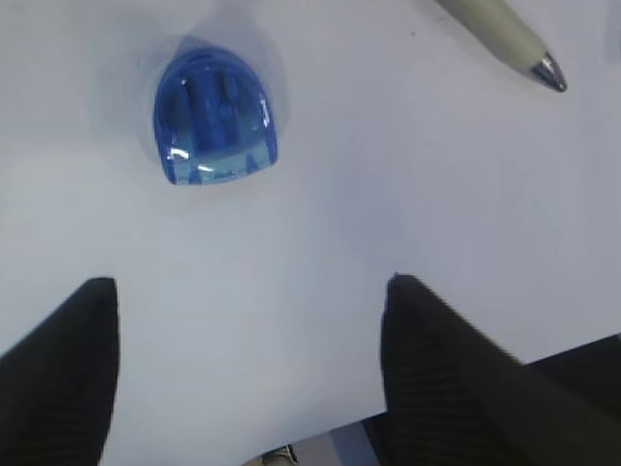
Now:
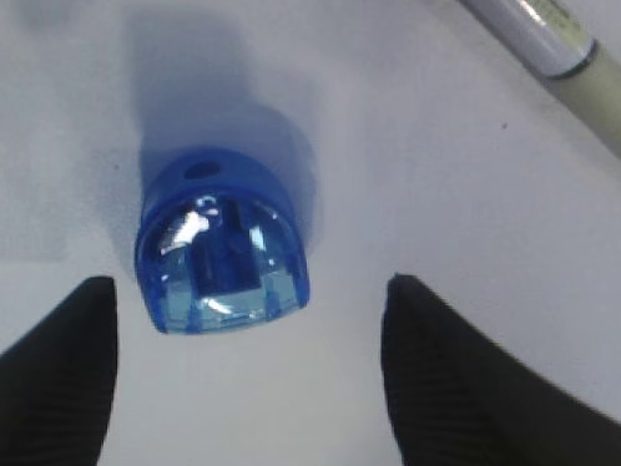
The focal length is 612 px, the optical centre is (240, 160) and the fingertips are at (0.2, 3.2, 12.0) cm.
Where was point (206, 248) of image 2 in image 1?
[203, 114]
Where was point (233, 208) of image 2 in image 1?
[222, 81]
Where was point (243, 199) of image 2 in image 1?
[230, 73]
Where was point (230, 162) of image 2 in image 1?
[219, 54]
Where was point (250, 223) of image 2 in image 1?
[234, 94]
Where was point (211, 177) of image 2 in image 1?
[206, 59]
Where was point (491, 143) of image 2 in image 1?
[402, 44]
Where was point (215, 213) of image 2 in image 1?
[209, 85]
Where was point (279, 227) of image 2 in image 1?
[256, 98]
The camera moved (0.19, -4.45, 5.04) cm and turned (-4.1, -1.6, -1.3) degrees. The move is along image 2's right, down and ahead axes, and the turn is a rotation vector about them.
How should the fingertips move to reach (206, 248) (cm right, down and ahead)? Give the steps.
In image 1: (203, 114)
Lens distortion: small
Corrected for the turn = (203, 114) rotated by (4.1, 1.6, 1.3) degrees = (221, 69)
Shift in y = 69 - 248 = -179 px
Pixels from centre = 69 - 160 = -91 px
Depth = (focal length * move down - pixels from centre * move ahead) / shift = (612 * (-4.45) - (-91) * 5.04) / (-179) = (-2723.4 - (-458.64)) / (-179) = -2264.76 / (-179) = 12.7 cm
Right of the camera = (x - centre x) * depth / focal length = (206 - 240) * 12.7 / 612 = -0.7 cm
Down from the camera = (y - centre y) * depth / focal length = (248 - 160) * 12.7 / 612 = 1.8 cm
From the fingertips = (right, down, depth) - fingertips = (-0.7, 1.8, 12.7) - (0.2, 3.2, 12.0) = (-0.9, -1.4, 0.7) cm
Between the fingers? maybe
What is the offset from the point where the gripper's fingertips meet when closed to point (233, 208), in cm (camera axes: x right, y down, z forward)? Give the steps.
In image 1: (222, 81)
Lens distortion: small
Corrected for the turn = (222, 81) rotated by (4.1, 1.6, 1.3) degrees = (241, 36)
Shift in y = 36 - 208 = -172 px
Pixels from centre = 36 - 160 = -124 px
Depth = (focal length * move down - pixels from centre * move ahead) / shift = (612 * (-4.45) - (-124) * 5.04) / (-172) = (-2723.4 - (-624.96)) / (-172) = -2098.44 / (-172) = 12.2 cm
Right of the camera = (x - centre x) * depth / focal length = (233 - 240) * 12.2 / 612 = -0.1 cm
Down from the camera = (y - centre y) * depth / focal length = (208 - 160) * 12.2 / 612 = 1.0 cm
From the fingertips = (right, down, depth) - fingertips = (-0.1, 1.0, 12.2) - (0.2, 3.2, 12.0) = (-0.3, -2.2, 0.2) cm
Between the fingers? no
